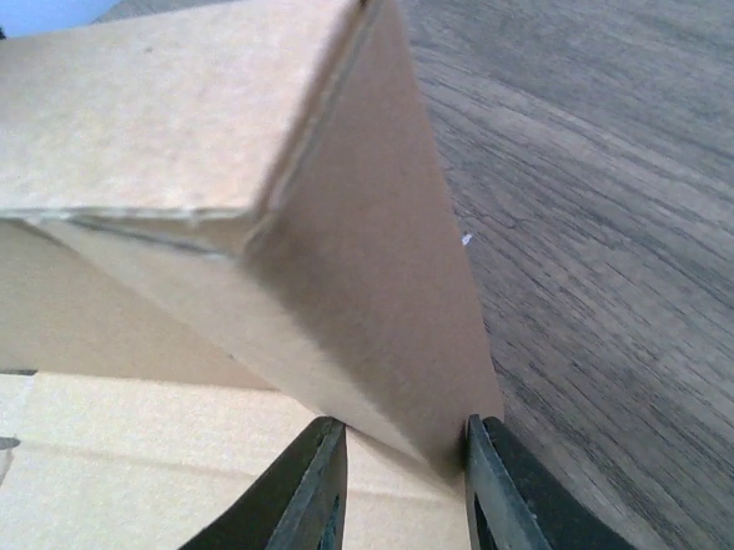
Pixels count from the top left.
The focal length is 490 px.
Prompt: Camera-to-box at pixel 234,263 range? No need to be exact. Don't use digits.
Response: thirty-nine millimetres

Prompt: Report the horizontal and vertical correction that brings the gripper in line with the box at pixel 234,263. No need to be exact. Don't use digits.
Response: left: fourteen millimetres, then up: fifty-five millimetres

